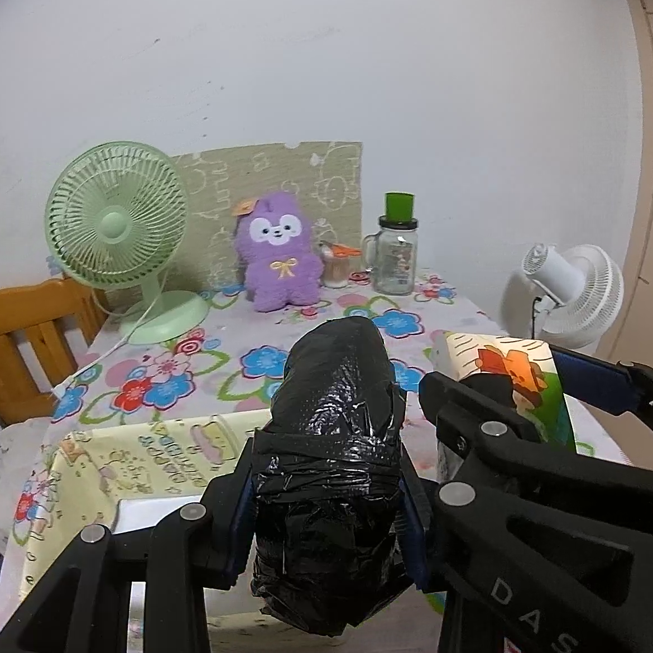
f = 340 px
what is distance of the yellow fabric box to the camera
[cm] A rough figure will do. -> 24 cm.
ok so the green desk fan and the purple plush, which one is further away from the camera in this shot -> The purple plush.
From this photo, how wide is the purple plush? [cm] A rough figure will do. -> 13 cm.
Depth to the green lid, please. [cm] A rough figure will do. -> 55 cm.
